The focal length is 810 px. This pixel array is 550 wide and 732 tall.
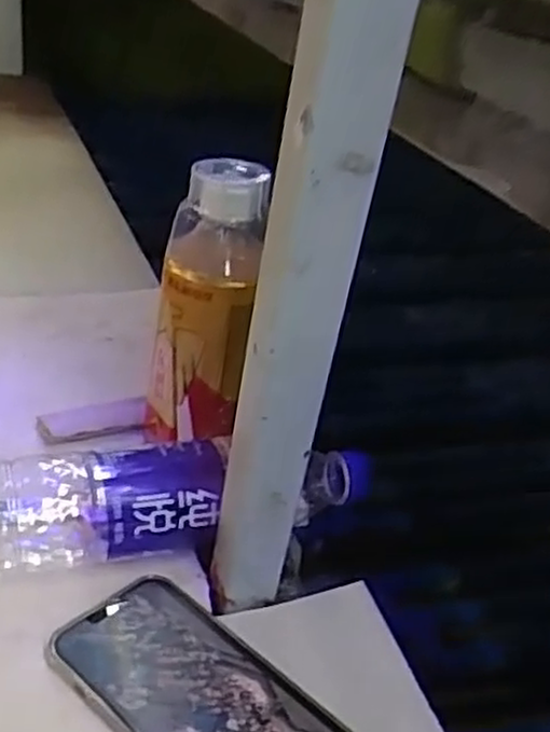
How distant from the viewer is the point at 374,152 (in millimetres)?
324

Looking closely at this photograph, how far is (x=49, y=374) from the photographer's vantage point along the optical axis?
0.614 metres

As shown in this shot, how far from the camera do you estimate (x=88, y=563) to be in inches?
17.25

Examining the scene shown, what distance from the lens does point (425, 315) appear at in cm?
100.3

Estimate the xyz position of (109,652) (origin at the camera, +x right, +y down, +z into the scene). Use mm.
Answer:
(-82, 142, 381)

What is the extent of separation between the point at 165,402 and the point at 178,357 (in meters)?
0.039

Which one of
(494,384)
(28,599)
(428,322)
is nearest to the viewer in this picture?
(28,599)

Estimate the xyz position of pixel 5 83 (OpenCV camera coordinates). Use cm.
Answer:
(-44.6, -45.8, 138.2)

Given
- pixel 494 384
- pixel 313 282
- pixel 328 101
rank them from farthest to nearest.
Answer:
pixel 494 384 > pixel 313 282 > pixel 328 101

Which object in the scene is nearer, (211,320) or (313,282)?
(313,282)

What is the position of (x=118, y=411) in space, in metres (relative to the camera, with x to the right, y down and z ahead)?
(-0.111, 0.032, 0.565)

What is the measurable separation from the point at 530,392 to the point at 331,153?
0.605m

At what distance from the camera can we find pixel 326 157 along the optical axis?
32.5cm

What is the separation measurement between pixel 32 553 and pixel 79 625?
0.218 feet

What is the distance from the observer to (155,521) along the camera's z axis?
42.7 cm

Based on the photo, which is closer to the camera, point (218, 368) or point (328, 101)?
point (328, 101)

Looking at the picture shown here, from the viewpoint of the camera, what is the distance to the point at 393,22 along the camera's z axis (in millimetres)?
303

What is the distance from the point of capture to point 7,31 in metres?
1.629

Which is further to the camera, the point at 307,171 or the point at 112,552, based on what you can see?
the point at 112,552

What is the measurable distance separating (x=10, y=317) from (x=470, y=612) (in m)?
0.450

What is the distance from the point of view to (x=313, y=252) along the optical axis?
344mm

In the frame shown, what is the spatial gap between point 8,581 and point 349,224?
257 millimetres

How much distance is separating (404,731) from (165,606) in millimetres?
135
